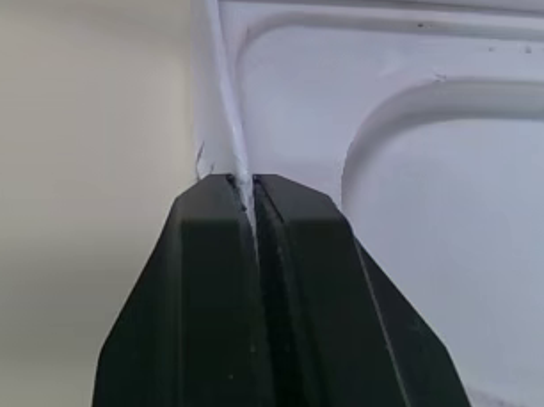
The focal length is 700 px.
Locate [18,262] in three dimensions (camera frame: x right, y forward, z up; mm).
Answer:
(-41, 110, -10)

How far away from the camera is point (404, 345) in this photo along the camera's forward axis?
6.8 centimetres

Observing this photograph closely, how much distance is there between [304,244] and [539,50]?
0.076 meters

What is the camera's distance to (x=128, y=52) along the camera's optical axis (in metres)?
0.134

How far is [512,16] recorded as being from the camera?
0.127m

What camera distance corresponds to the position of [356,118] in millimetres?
114

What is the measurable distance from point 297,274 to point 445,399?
0.056 feet

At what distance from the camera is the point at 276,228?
0.077 meters

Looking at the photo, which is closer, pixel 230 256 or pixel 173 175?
pixel 230 256

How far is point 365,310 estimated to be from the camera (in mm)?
69

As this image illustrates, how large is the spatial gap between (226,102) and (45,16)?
57mm

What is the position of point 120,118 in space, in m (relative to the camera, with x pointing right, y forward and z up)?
(-0.028, 0.127, 0.016)

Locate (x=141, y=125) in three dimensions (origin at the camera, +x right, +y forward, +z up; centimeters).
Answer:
(-2.4, 12.6, 1.4)

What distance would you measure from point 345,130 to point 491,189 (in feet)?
0.093

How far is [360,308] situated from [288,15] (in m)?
0.062

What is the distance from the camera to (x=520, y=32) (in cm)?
12.7

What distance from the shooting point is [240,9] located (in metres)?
0.113

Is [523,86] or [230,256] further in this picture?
[523,86]

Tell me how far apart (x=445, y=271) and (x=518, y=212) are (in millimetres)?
19

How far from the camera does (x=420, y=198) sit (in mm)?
118
